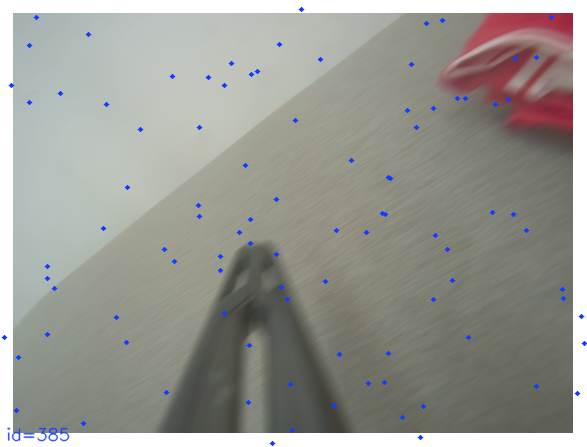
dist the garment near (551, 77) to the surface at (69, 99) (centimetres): 66
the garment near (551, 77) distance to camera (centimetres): 14
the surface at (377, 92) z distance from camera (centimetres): 27
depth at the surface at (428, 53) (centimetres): 27
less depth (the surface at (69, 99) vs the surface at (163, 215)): surface at (163, 215)
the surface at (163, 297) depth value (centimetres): 24
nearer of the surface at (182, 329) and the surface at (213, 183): surface at (182, 329)
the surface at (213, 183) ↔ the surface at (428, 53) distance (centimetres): 25
